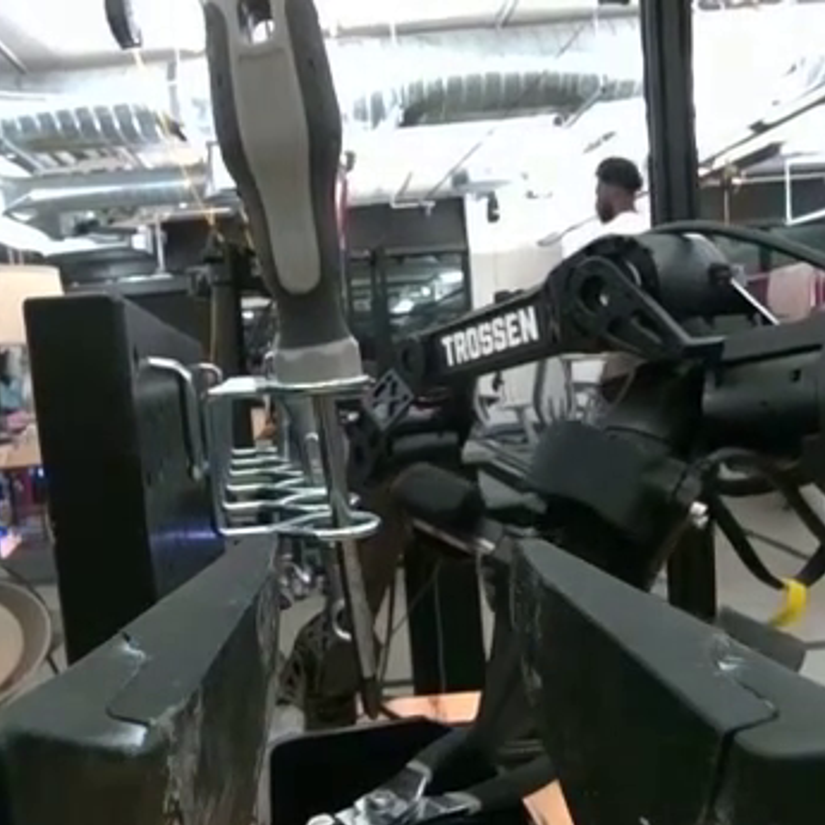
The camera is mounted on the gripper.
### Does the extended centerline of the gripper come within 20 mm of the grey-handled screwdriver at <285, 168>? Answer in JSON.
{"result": false}

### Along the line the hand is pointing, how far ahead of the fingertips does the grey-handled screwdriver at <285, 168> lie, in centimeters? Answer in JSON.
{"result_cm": 10.9}

